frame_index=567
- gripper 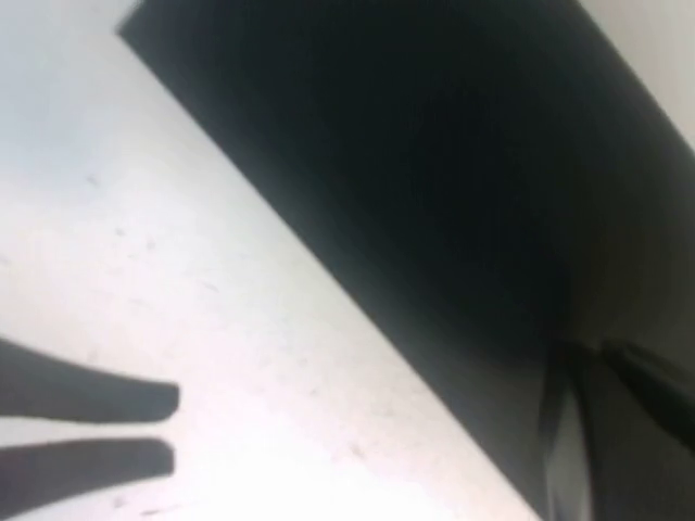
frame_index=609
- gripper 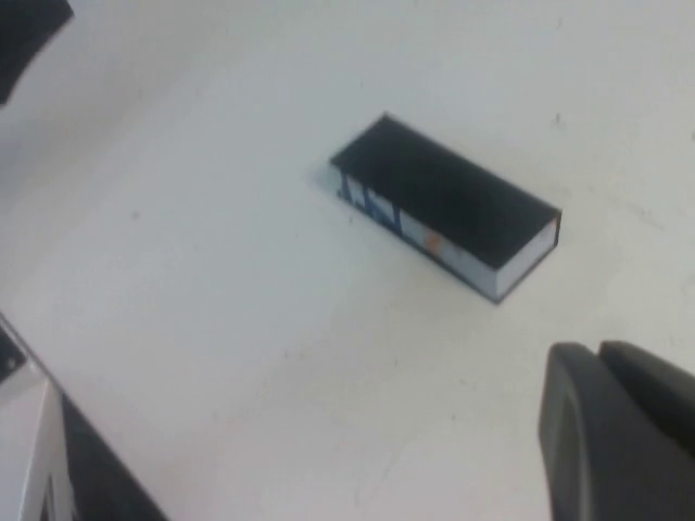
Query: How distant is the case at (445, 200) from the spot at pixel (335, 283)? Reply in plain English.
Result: Best guess: 95 mm.
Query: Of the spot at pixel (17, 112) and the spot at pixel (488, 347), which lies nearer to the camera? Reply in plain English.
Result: The spot at pixel (488, 347), I think.
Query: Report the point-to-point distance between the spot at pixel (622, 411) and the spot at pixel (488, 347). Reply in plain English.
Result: I'd say 320 mm.
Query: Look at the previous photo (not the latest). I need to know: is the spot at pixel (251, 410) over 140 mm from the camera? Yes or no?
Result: Yes.
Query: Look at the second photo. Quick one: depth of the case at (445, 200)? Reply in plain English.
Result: Close to 448 mm.
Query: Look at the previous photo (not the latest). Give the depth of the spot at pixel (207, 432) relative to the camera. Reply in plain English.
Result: That's 194 mm.
